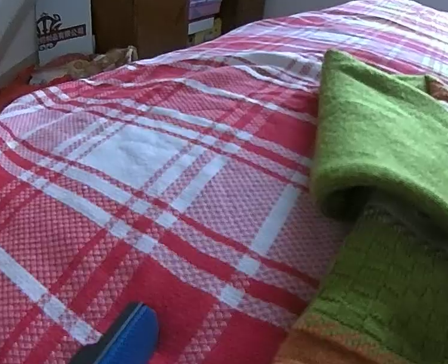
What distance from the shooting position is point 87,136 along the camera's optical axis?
0.607ft

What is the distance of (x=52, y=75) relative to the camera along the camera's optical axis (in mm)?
1365

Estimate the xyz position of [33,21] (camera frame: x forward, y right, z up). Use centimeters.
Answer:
(143.2, -93.1, 74.0)

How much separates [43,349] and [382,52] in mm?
392

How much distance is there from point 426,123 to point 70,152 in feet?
0.609

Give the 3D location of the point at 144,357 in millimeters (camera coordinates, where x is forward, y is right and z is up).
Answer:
(95, -25, -49)

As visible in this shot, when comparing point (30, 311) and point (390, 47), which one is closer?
point (30, 311)

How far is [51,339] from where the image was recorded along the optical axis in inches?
3.88

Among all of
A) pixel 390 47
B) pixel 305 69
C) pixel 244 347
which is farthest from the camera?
pixel 390 47

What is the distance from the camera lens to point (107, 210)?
14.1cm

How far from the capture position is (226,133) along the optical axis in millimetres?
186

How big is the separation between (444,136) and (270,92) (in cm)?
11.1

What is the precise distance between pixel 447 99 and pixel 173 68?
215mm

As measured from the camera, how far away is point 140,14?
1.352 m

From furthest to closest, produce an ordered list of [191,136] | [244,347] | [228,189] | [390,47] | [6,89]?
[6,89], [390,47], [191,136], [228,189], [244,347]

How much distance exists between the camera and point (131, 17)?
1360 millimetres

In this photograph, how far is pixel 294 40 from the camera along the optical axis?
361 millimetres

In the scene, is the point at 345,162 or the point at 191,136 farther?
the point at 191,136

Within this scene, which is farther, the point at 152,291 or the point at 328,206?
the point at 328,206

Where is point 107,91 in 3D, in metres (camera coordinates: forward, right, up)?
(0.245, -0.084, 0.063)

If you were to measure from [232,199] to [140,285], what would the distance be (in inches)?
2.05

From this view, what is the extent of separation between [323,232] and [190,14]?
5.665ft

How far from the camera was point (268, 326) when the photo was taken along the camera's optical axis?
4.14 inches
